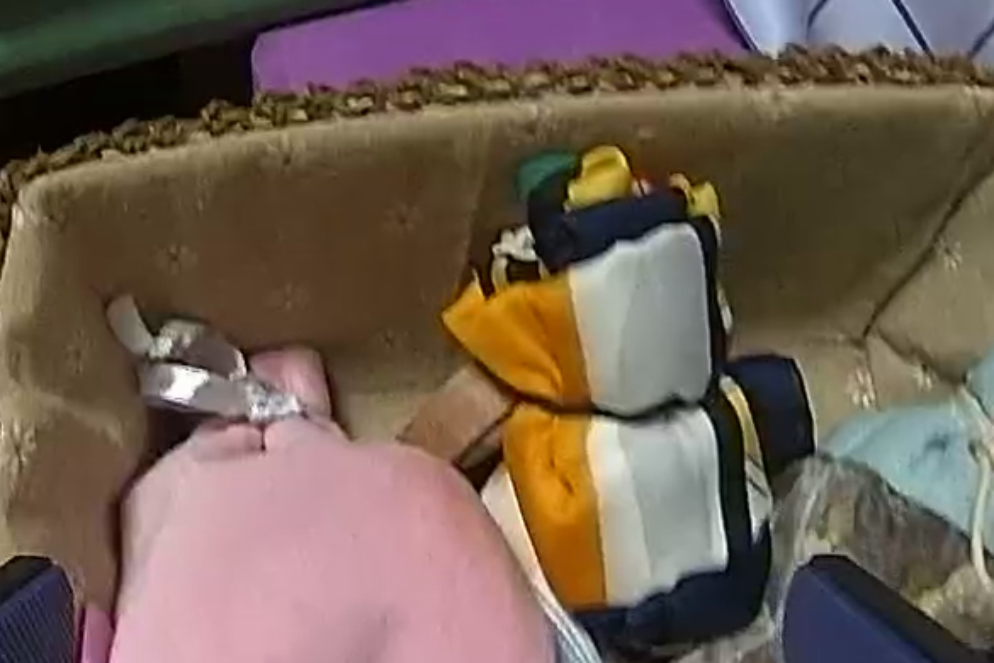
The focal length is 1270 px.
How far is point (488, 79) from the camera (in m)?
0.236
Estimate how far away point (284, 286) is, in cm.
25.7
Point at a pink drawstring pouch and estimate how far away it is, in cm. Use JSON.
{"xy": [327, 626], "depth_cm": 21.5}
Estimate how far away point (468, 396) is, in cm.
26.1
